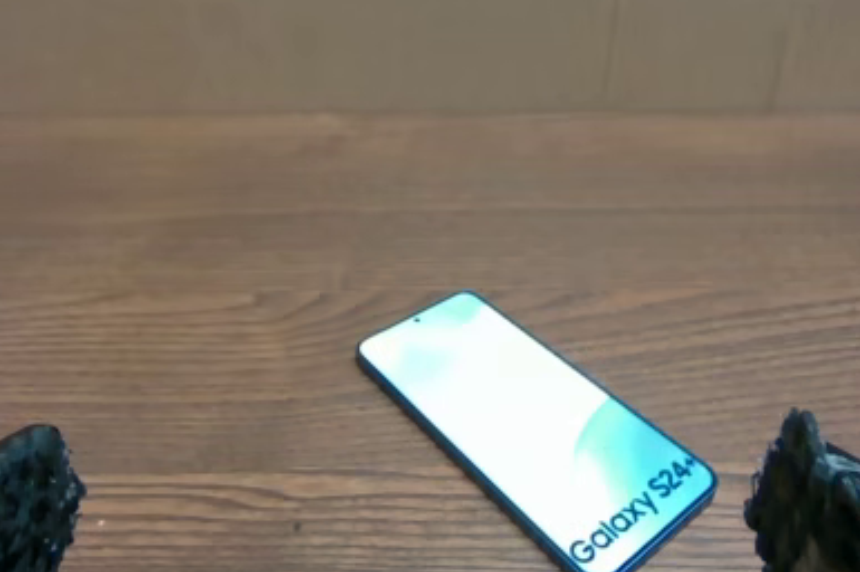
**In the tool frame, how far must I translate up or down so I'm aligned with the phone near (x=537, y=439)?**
14.6 centimetres down

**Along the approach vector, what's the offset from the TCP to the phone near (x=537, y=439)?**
About 15.8 centimetres

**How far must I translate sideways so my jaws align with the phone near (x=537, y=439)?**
4.5 centimetres right

